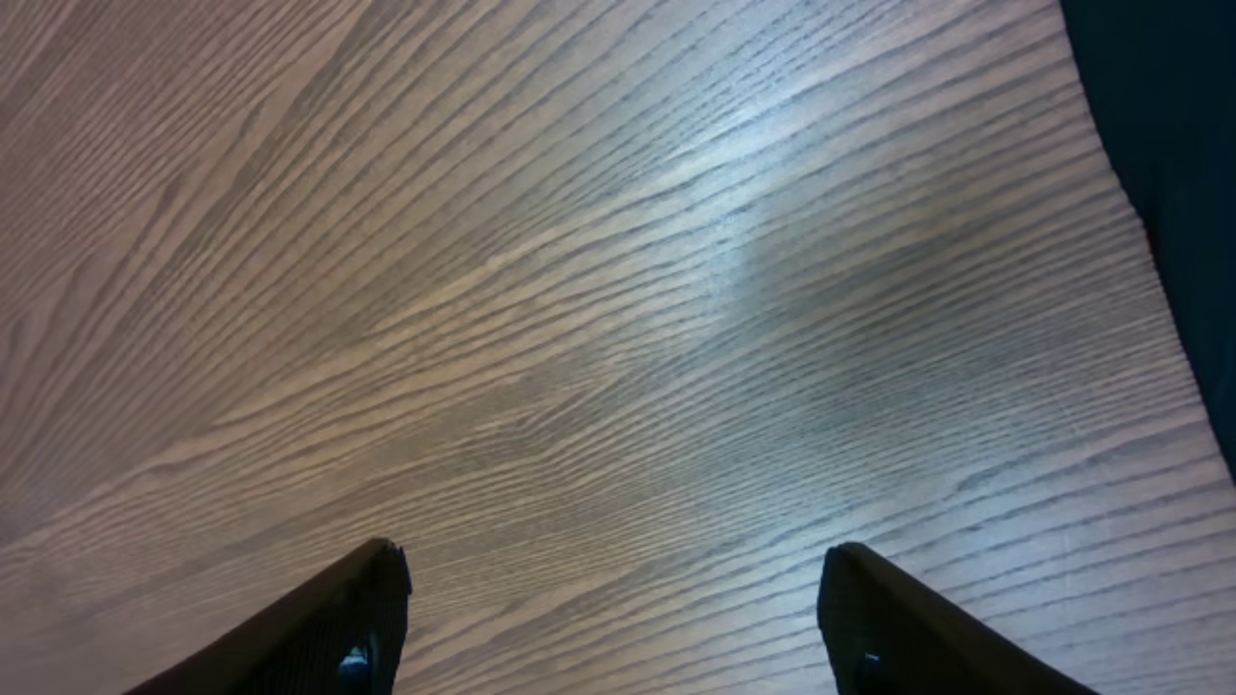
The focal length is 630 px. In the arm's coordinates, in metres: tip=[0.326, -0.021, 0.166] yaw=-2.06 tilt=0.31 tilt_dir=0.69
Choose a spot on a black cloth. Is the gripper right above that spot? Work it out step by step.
Black cloth: at (1151, 45)
Spot straight below the gripper: (739, 305)
Offset right in the picture ≈ 0.118 m
Offset up in the picture ≈ 0.092 m
Picture right, in the arm's axes = (cos(yaw), sin(yaw)) = (cos(-2.06), sin(-2.06)) = (-0.470, -0.883)
Picture up, in the arm's axes = (-sin(yaw), cos(yaw)) = (0.883, -0.470)
Move = offset right × picture right + offset up × picture up = 0.118 × (-0.470, -0.883) + 0.092 × (0.883, -0.470) = (0.026, -0.147) m
Target = tip + move = (0.326, -0.021) + (0.026, -0.147) = (0.352, -0.168) m
Distance to move = √(0.026² + (-0.147)²) = 0.149 m
Lined up (within 0.02 m)? 0.149 ≥ 0.02, so no
